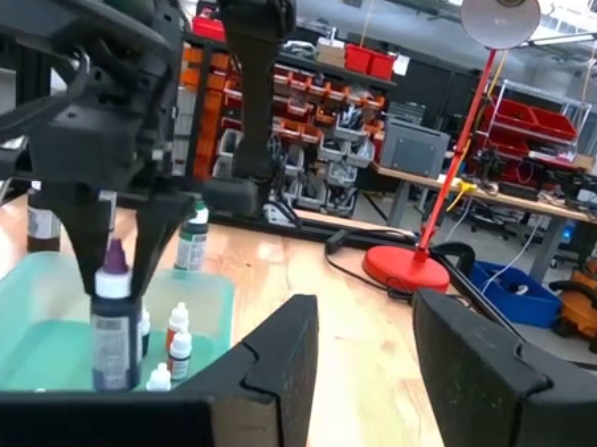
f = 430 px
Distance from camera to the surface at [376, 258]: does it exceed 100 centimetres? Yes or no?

No.

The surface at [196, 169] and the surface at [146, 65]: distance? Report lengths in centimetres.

Around 245.5 centimetres.

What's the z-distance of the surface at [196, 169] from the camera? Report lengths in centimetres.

Around 266.0 centimetres.

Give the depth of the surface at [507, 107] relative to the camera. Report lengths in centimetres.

Around 347.8 centimetres.

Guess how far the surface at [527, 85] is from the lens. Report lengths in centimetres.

Around 465.2 centimetres.

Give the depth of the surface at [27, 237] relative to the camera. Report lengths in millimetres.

Around 519 millimetres.

